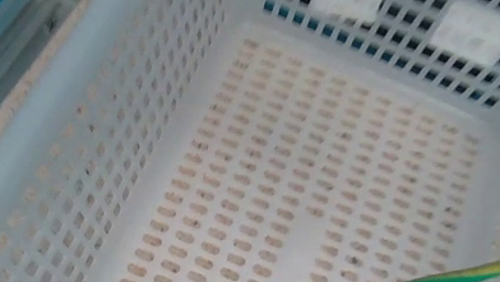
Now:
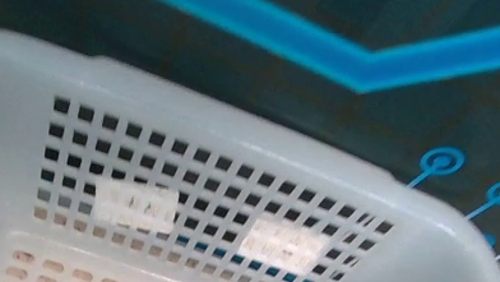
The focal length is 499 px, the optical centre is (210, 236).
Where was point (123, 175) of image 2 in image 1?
out of view
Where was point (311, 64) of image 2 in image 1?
out of view
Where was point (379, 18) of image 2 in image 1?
out of view
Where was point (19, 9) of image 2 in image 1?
out of view
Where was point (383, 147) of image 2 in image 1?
out of view
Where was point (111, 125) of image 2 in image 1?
out of view
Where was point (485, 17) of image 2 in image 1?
out of view
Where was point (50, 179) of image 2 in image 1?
out of view
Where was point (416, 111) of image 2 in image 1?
out of view
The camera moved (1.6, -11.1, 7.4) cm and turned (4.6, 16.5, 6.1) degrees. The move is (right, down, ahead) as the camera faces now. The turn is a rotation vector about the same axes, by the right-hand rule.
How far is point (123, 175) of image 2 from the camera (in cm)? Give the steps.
In image 1: out of view, so can't triangulate
Estimated depth ≈ 23.4 cm
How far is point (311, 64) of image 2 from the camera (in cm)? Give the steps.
In image 1: out of view, so can't triangulate
Estimated depth ≈ 19.0 cm
